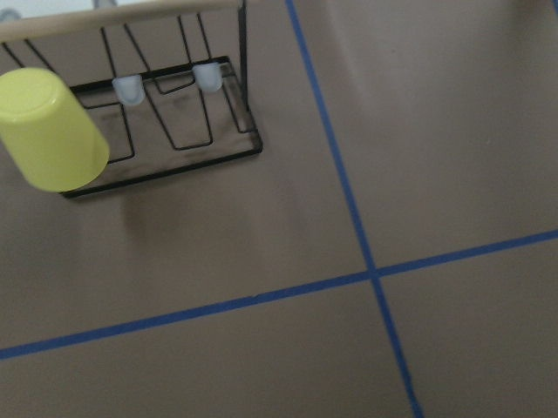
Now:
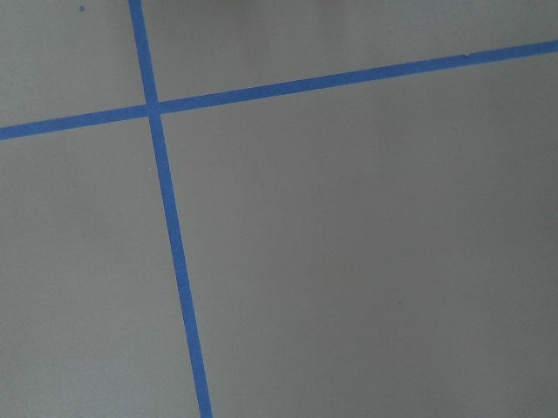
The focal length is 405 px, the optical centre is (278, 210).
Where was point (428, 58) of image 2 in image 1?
[221, 302]
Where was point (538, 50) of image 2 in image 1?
[311, 289]
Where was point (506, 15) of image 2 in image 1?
[283, 263]
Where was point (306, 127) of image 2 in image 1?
[115, 368]
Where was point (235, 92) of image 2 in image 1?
[55, 340]
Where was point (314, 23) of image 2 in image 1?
[126, 279]
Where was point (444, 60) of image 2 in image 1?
[234, 302]
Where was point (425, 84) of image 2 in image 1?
[219, 323]
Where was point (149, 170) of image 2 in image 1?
out of view
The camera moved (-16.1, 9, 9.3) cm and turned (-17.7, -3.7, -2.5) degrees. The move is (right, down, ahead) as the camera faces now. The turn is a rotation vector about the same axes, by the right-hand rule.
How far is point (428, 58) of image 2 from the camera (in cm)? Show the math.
In image 1: (221, 302)
Lens distortion: small
Corrected for the turn = (221, 302) rotated by (17.7, 3.7, 2.5) degrees = (247, 173)
Disparity in x = 247 - 428 = -181 px
Pixels from centre = 247 - 278 = -31 px
Depth = (focal length * move right - pixels from centre * move ahead) / disparity = (405 * (-16.1) - (-31) * 9.3) / (-181) = (-6520.5 - (-288.3)) / (-181) = -6232.2 / (-181) = 34.4 cm
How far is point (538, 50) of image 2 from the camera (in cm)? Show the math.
In image 1: (311, 289)
Lens distortion: small
Corrected for the turn = (311, 289) rotated by (17.7, 3.7, 2.5) degrees = (336, 165)
Disparity in x = 336 - 538 = -202 px
Pixels from centre = 336 - 278 = 58 px
Depth = (focal length * move right - pixels from centre * move ahead) / disparity = (405 * (-16.1) - 58 * 9.3) / (-202) = (-6520.5 - 539.4) / (-202) = -7059.9 / (-202) = 34.9 cm
